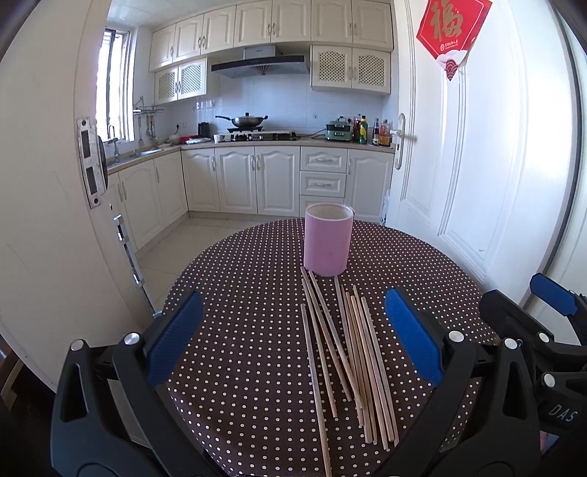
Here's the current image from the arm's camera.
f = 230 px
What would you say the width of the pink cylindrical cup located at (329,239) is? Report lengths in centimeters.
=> About 7.3 centimeters, judging by the image.
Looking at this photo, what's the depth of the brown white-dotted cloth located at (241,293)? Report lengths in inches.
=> It's 12.9 inches away.
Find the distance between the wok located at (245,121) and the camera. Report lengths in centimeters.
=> Approximately 191.0 centimeters.
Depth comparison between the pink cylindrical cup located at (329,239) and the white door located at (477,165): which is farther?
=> The more distant is the white door.
